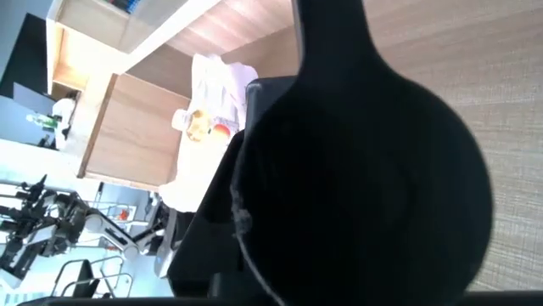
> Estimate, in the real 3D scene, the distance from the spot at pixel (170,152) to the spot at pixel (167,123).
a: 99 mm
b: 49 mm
a
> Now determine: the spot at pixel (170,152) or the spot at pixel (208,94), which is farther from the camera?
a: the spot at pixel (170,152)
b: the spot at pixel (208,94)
a
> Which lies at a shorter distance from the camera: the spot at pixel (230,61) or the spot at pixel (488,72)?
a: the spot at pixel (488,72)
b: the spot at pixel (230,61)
a
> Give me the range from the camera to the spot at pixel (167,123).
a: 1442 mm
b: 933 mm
b
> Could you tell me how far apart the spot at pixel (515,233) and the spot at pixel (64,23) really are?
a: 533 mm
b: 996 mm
b
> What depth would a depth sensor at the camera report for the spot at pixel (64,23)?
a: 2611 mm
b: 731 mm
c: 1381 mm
b
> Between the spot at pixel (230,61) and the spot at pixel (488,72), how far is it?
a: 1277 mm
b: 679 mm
b
